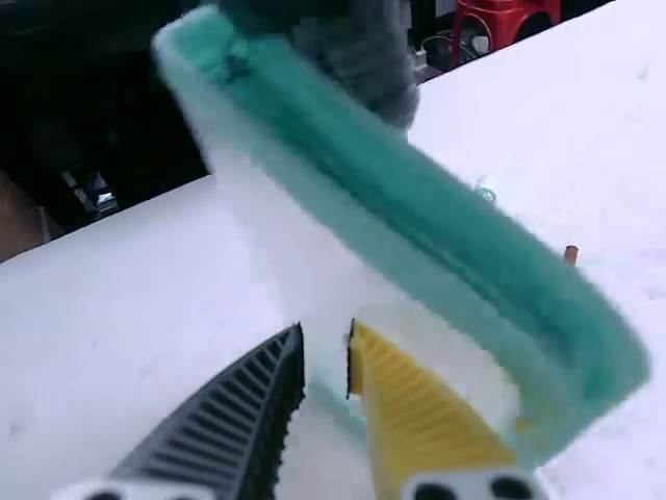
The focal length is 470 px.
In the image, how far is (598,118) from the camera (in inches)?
16.46

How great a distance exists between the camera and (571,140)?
409mm

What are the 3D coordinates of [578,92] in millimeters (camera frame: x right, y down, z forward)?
(234, -155, 452)

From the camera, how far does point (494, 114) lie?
46.1 centimetres

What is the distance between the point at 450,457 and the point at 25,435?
0.364m

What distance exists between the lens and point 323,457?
0.866ft

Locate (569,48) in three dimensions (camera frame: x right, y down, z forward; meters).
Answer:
(0.254, -0.221, 0.509)

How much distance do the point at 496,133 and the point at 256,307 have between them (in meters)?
0.272

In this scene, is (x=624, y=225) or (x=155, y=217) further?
(x=155, y=217)

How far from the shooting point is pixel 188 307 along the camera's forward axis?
0.385 metres

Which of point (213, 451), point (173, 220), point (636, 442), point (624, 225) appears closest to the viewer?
point (213, 451)

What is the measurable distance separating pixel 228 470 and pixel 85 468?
28.5 centimetres

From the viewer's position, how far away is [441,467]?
0.081m

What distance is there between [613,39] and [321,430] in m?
0.504

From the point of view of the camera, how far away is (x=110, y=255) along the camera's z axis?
1.515ft

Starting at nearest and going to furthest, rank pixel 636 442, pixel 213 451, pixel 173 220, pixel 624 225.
pixel 213 451 < pixel 636 442 < pixel 624 225 < pixel 173 220

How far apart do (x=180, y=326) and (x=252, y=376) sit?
290mm

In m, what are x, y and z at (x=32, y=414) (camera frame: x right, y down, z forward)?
(-0.224, 0.119, 0.349)

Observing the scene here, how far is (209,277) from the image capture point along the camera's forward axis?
403 millimetres

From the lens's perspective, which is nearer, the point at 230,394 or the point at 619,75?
the point at 230,394

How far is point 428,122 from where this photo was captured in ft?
1.568

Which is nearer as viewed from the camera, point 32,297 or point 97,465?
point 97,465

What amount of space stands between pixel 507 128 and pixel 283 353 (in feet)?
1.299
